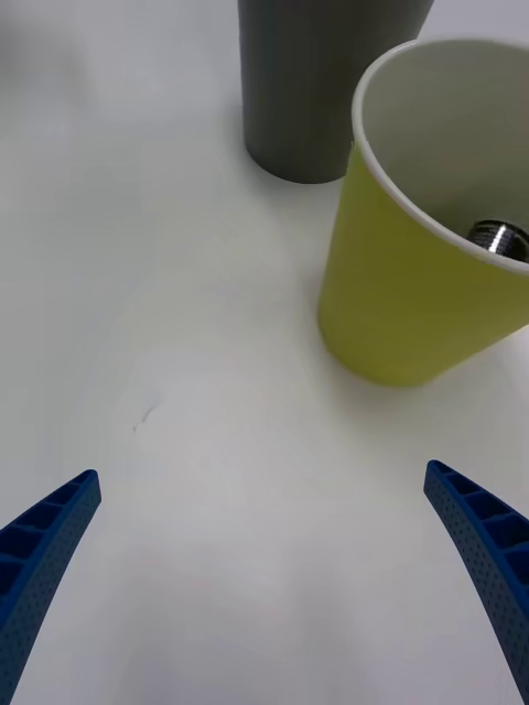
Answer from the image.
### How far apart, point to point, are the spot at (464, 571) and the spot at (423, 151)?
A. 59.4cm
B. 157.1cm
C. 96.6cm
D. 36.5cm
D

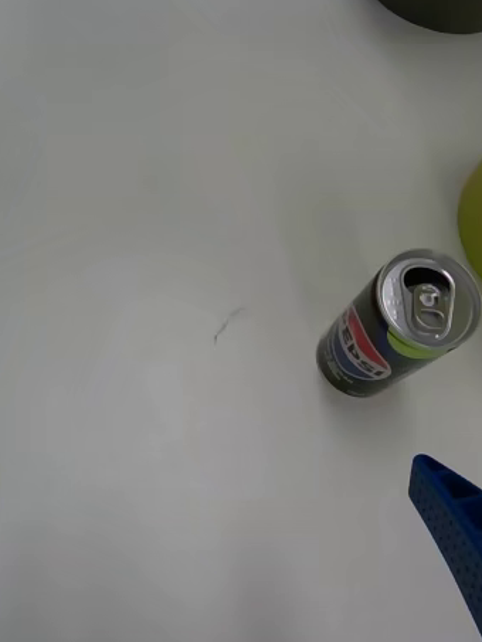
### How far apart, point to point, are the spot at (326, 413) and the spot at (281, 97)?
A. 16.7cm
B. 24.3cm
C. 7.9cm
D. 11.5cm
B

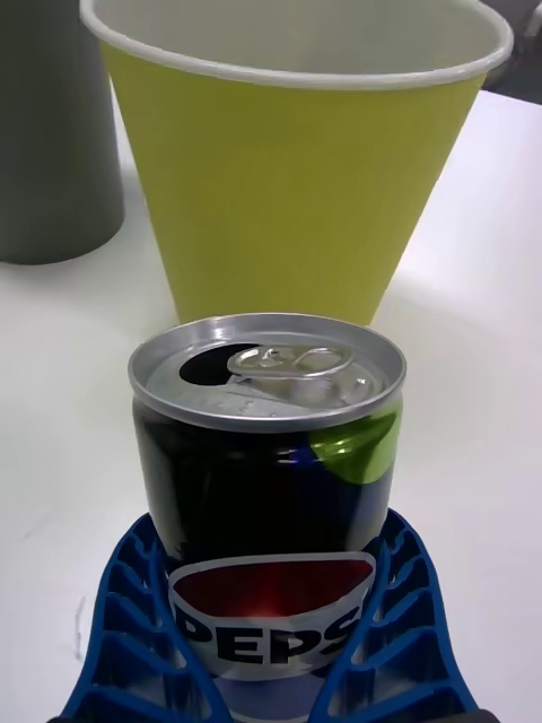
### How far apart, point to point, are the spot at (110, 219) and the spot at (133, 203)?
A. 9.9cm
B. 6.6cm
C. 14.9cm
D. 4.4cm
B

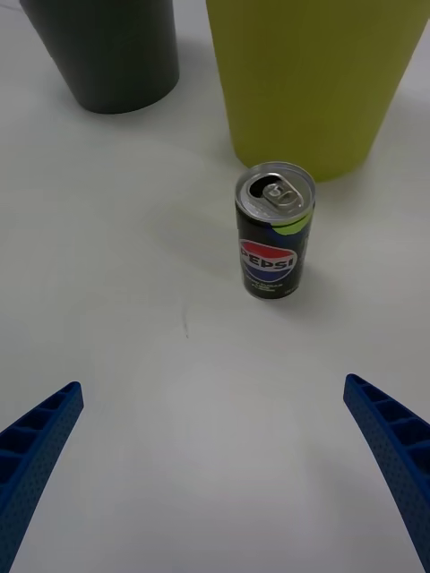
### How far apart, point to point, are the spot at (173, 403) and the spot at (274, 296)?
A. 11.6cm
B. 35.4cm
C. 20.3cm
A

